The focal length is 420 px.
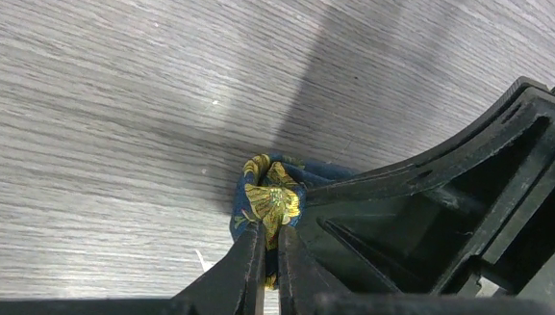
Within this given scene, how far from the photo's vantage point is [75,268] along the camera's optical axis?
0.169 meters

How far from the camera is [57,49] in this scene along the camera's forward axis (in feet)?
0.459

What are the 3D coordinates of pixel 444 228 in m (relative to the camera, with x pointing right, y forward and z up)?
(0.056, 0.137, -0.024)

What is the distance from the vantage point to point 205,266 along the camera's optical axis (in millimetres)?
197

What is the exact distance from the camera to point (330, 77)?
191 millimetres

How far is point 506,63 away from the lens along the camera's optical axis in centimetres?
23.9

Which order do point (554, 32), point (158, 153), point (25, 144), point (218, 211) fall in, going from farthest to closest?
1. point (554, 32)
2. point (218, 211)
3. point (158, 153)
4. point (25, 144)

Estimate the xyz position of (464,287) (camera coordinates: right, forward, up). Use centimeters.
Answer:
(5.6, 12.3, -3.9)

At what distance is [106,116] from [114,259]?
0.063 metres

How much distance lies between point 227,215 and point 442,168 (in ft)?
0.331

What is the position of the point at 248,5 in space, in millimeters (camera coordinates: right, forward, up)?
(-11, 164, 58)

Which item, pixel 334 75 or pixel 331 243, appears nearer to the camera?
pixel 331 243

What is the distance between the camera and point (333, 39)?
0.185 metres

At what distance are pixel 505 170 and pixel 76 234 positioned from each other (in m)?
0.155

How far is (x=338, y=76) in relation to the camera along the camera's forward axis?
0.193m

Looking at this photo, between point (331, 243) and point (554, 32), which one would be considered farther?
point (554, 32)

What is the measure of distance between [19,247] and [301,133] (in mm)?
125

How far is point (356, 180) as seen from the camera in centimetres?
16.6

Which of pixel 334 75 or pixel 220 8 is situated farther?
pixel 334 75

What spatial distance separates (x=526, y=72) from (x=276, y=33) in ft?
0.552

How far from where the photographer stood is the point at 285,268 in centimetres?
9.9

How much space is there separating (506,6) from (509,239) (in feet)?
0.519

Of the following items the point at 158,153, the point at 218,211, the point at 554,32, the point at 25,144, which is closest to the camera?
the point at 25,144
